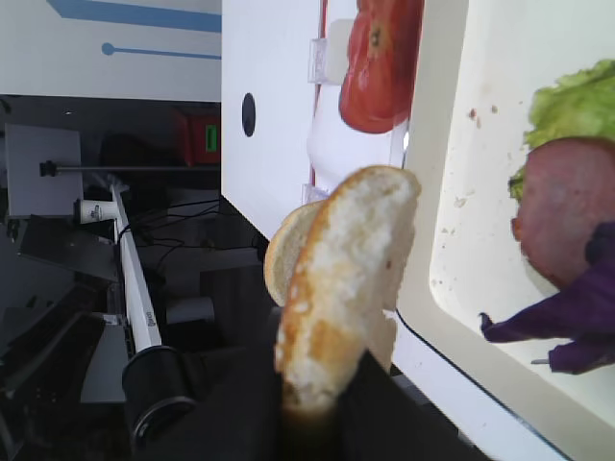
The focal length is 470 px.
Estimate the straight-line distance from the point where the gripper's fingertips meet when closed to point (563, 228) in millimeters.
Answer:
117

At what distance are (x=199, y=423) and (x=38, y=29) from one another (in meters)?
1.49

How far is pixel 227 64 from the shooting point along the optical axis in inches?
28.66

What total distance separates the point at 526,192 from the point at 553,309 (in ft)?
0.18

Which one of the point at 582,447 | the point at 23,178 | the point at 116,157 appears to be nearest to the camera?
the point at 582,447

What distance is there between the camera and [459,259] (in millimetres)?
282

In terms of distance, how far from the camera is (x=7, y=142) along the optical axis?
1.97m

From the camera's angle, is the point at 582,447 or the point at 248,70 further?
the point at 248,70

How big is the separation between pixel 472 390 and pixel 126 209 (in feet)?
4.63

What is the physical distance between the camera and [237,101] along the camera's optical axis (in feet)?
2.25

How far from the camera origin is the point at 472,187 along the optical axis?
27.0cm

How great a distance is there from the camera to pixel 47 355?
338 mm

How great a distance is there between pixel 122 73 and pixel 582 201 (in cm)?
144.1

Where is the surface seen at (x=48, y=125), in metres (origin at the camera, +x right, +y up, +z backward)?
(-1.235, 0.428, -2.233)

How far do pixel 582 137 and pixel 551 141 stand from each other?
0.01 m

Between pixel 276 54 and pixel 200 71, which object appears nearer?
pixel 276 54

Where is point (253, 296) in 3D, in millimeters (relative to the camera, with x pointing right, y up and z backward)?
(-356, -501, -2928)

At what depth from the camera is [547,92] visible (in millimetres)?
176

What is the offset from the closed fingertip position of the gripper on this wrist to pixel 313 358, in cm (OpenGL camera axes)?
(0.1, 0.9, 4.0)

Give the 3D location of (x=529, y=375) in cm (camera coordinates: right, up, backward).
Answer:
(11.1, -8.0, -23.9)

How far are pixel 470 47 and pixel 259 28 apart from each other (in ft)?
1.23

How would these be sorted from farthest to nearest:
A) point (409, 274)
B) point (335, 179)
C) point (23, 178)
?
1. point (23, 178)
2. point (335, 179)
3. point (409, 274)

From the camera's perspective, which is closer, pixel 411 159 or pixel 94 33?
pixel 411 159

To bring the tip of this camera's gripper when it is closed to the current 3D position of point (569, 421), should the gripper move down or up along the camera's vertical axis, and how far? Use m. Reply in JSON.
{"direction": "down", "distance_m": 0.059}

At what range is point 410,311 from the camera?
11.77 inches

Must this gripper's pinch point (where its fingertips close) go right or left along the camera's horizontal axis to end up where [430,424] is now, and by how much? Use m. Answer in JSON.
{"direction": "right", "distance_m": 0.018}

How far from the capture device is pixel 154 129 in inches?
96.33
